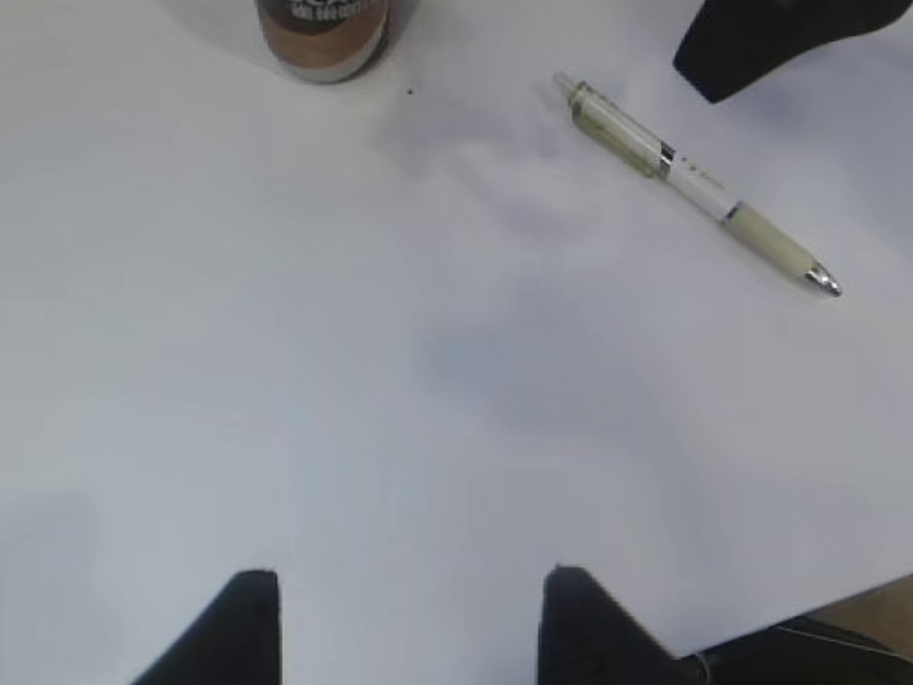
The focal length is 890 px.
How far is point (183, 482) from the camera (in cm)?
34.5
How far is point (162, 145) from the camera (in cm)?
37.5
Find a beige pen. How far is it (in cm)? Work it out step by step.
Location: (598, 118)
Opposite edges: (558, 87), (837, 295)
Size in the image = sqrt((837 - 558)^2 + (295 - 87)^2) = 348 px
Real size: about 14.3 cm
Distance = focal length * real size / size in the image = 890 * 14.3 / 348 = 36.6 cm
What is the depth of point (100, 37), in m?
0.39
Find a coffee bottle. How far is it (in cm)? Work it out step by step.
Location: (325, 37)
Opposite edges: (267, 38), (383, 38)
Size in the image = 383 - 267 = 116 px
Real size: about 4.7 cm
Distance = focal length * real size / size in the image = 890 * 4.7 / 116 = 36.1 cm
